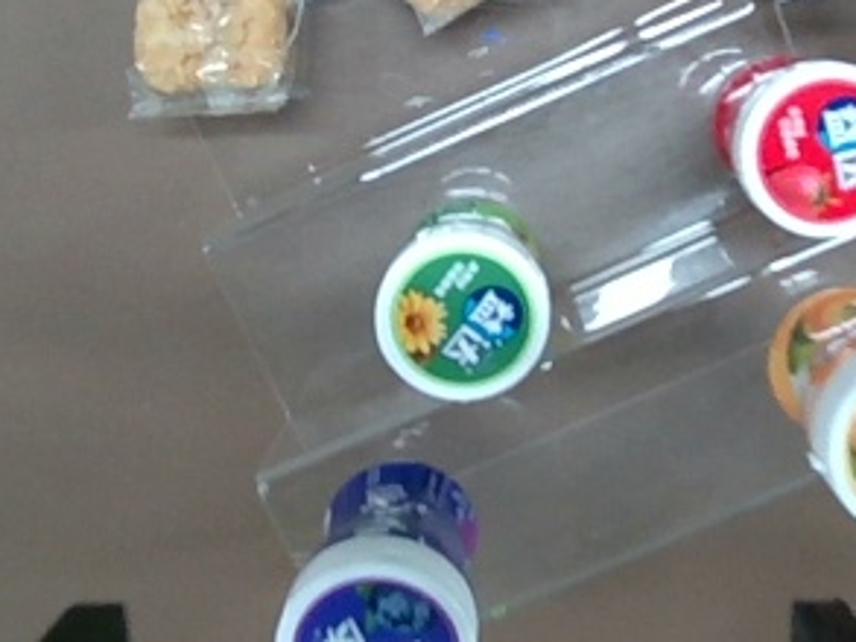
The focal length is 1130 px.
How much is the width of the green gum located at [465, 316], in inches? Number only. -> 2.2
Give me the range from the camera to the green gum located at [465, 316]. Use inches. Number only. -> 13.9
